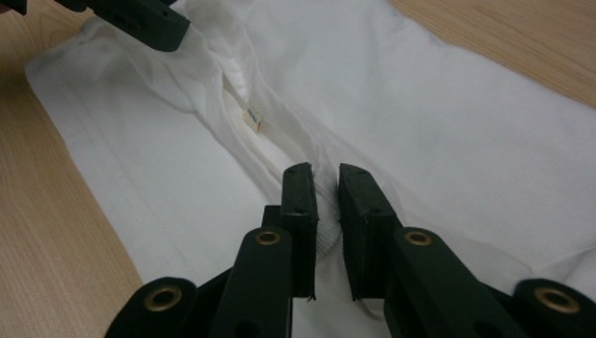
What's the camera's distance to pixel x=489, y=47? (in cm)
19.6 centimetres.
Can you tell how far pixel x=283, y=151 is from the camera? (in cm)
Approximately 16.0 centimetres.
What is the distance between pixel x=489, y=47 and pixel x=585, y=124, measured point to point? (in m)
Straight line: 0.071 metres.
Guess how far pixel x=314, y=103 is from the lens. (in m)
I'd say 0.183 metres.
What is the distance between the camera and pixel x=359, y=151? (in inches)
Roughly 6.5 inches.
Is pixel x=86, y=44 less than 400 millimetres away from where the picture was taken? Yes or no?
yes
